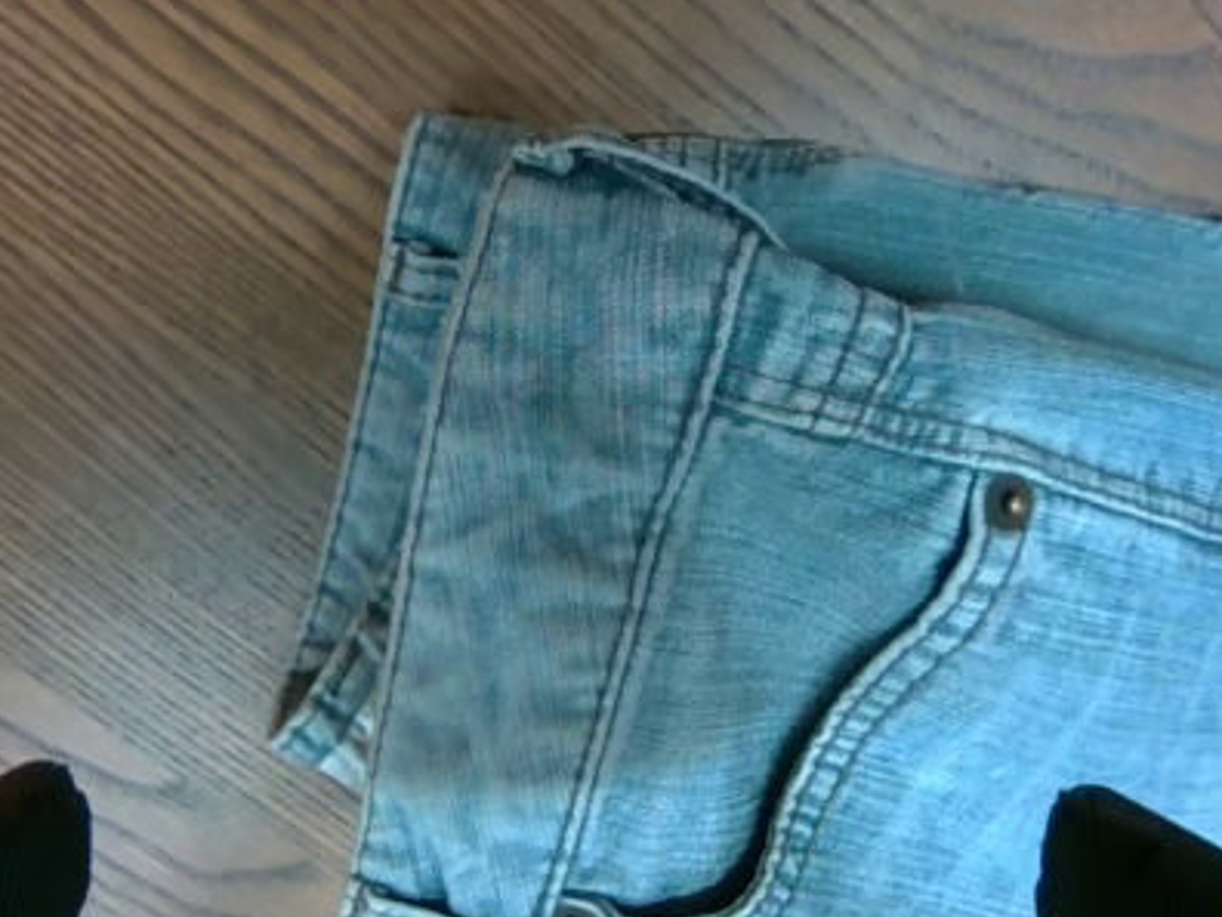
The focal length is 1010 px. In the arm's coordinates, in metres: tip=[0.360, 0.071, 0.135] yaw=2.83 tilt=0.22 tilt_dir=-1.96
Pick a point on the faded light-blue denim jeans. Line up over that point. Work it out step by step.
Faded light-blue denim jeans: pixel (914, 495)
Going straight down, the gripper lands at: (556, 497)
Offset right in the picture ~ 0.079 m
Offset up in the picture ~ -0.002 m
Picture right, in the arm's axes = (cos(yaw), sin(yaw)) = (cos(2.83), sin(2.83)) = (-0.952, 0.307)
Picture up, in the arm's axes = (-sin(yaw), cos(yaw)) = (-0.307, -0.952)
Move = offset right * picture right + offset up * picture up = 0.079 * (-0.952, 0.307) + (-0.002) * (-0.307, -0.952) = (-0.075, 0.026) m
Target = tip + move = (0.360, 0.071) + (-0.075, 0.026) = (0.285, 0.097) m
Length of the move = sqrt((-0.075)**2 + 0.026**2) = 0.079 m
Lined up already (within 0.02 m)? 0.079 >= 0.02, so no
